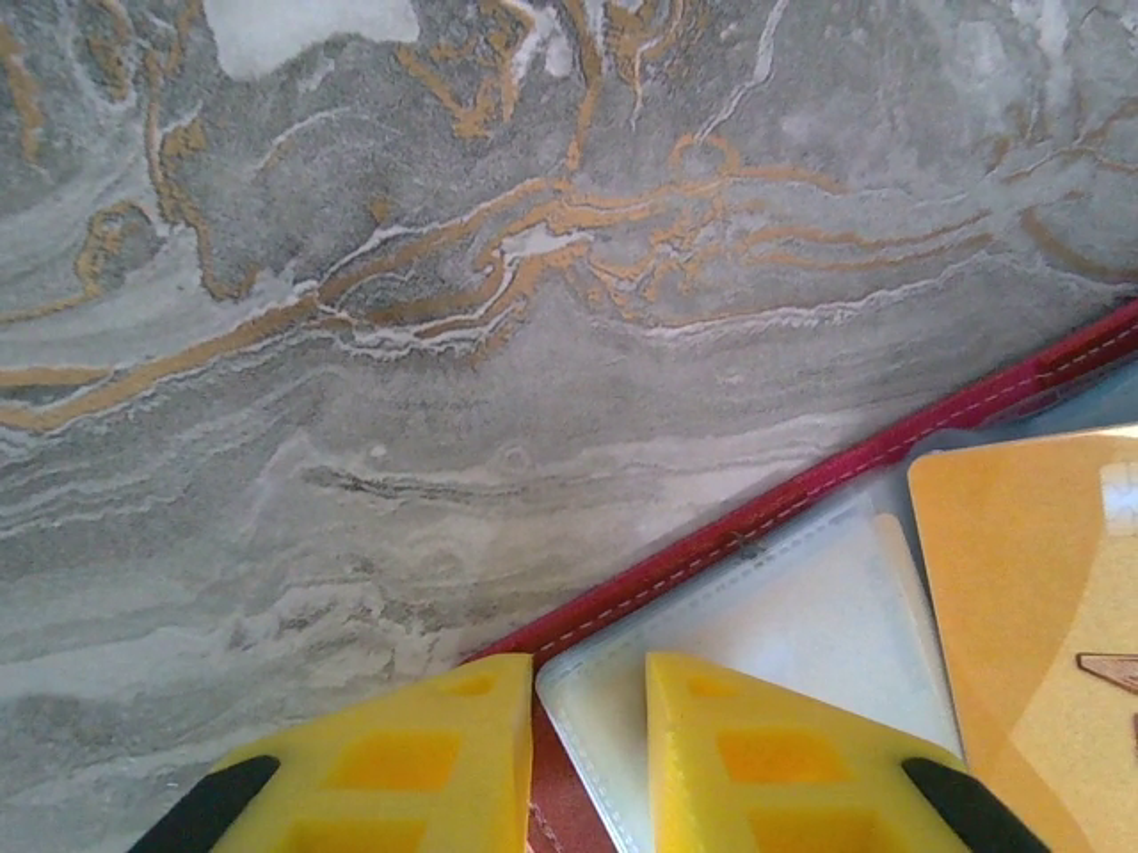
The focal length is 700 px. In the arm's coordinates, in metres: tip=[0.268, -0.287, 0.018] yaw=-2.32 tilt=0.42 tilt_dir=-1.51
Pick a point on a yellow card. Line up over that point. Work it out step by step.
Yellow card: at (1025, 523)
Spot straight below the gripper: (583, 682)
Offset right in the picture ≈ 0.058 m
Offset up in the picture ≈ 0.021 m
Picture right, in the arm's axes = (cos(yaw), sin(yaw)) = (cos(-2.32), sin(-2.32)) = (-0.681, -0.732)
Picture up, in the arm's axes = (-sin(yaw), cos(yaw)) = (0.732, -0.681)
Move = offset right * picture right + offset up * picture up = 0.058 * (-0.681, -0.732) + 0.021 * (0.732, -0.681) = (-0.024, -0.057) m
Target = tip + move = (0.268, -0.287) + (-0.024, -0.057) = (0.244, -0.344) m
Distance to move = sqrt((-0.024)^2 + (-0.057)^2) = 0.062 m
Lined up before the move (within 0.02 m)? 0.062 >= 0.02, so no
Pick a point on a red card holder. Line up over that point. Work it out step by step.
Red card holder: at (566, 825)
Spot straight below the gripper: (583, 682)
Offset right in the picture ≈ -0.004 m
Offset up in the picture ≈ -0.021 m
Picture right, in the arm's axes = (cos(yaw), sin(yaw)) = (cos(-2.32), sin(-2.32)) = (-0.681, -0.732)
Picture up, in the arm's axes = (-sin(yaw), cos(yaw)) = (0.732, -0.681)
Move = offset right * picture right + offset up * picture up = -0.004 * (-0.681, -0.732) + (-0.021) * (0.732, -0.681) = (-0.013, 0.017) m
Target = tip + move = (0.268, -0.287) + (-0.013, 0.017) = (0.255, -0.270) m
Distance to move = sqrt((-0.013)^2 + 0.017^2) = 0.021 m
Lined up before the move (within 0.02 m)? 0.021 >= 0.02, so no
